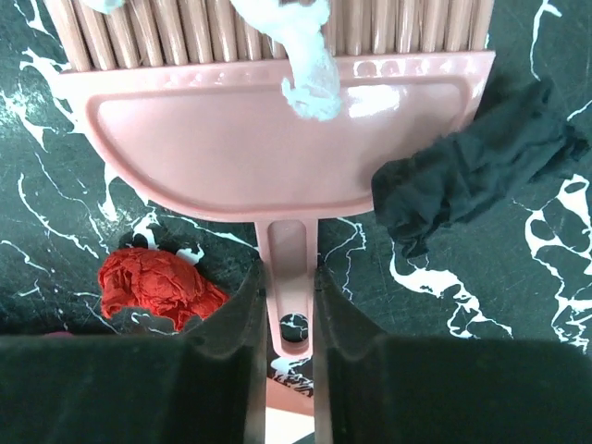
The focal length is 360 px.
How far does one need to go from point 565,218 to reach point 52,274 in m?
0.21

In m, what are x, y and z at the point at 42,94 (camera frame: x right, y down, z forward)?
(-0.079, -0.041, 0.111)

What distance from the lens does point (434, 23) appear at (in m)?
0.10

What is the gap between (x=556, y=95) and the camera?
115mm

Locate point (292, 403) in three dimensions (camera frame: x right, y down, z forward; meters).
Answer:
(-0.002, 0.091, 0.185)

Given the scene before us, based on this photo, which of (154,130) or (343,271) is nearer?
(154,130)

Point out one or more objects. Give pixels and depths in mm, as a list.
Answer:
- black scrap (472,176): 105 mm
- red scrap (153,287): 135 mm
- pink brush (277,139): 111 mm

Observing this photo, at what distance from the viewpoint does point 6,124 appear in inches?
4.56

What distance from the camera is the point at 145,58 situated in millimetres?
101

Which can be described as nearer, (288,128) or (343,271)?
(288,128)

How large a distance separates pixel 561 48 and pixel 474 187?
50 mm

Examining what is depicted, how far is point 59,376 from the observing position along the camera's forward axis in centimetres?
3.2

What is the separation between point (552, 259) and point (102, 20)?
18.3 cm

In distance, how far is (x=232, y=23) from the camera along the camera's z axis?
0.10 metres

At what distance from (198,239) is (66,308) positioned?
2.96 inches

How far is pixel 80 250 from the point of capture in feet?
0.47

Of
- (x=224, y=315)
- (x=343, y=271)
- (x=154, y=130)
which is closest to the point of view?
(x=224, y=315)

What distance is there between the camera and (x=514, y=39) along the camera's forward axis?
106 mm
